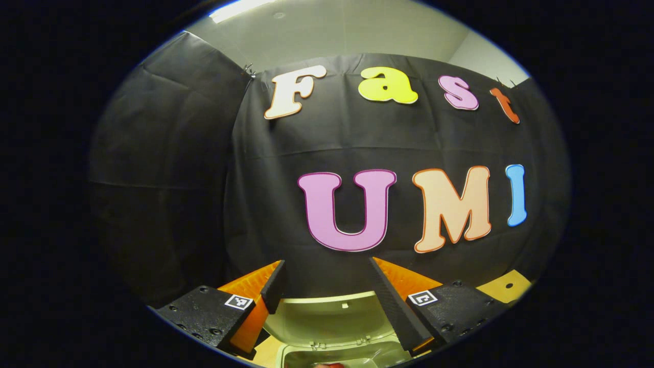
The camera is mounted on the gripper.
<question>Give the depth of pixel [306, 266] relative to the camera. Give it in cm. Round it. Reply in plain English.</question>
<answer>I'd say 58 cm.</answer>
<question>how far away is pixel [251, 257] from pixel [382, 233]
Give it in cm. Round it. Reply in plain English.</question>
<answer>That's roughly 60 cm.</answer>
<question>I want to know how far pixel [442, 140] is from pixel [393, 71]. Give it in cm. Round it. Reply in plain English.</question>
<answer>~42 cm</answer>
